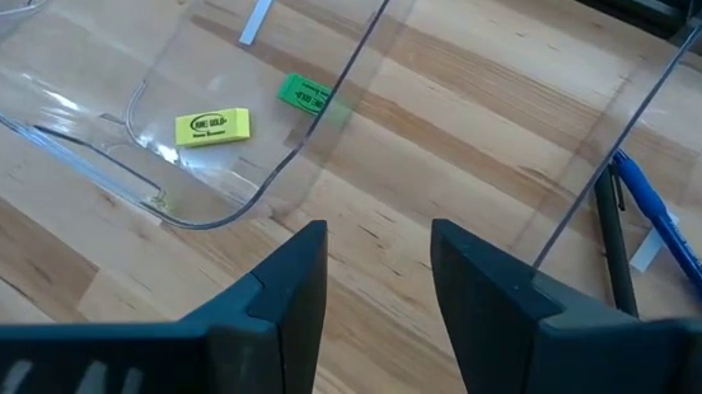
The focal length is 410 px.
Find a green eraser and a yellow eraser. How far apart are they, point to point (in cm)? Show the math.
Green eraser: at (302, 93), depth ≈ 27.7 cm
Yellow eraser: at (219, 126), depth ≈ 27.8 cm
Difference across the image ≈ 6.0 cm
Depth difference = 27.8 − 27.7 = 0.1 cm
Straight-line distance = √(difference across the image² + depth difference²) = √(6.0² + 0.1²) = 6.0 cm
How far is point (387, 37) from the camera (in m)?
0.288
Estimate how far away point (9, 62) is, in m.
0.313
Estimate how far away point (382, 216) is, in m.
0.265
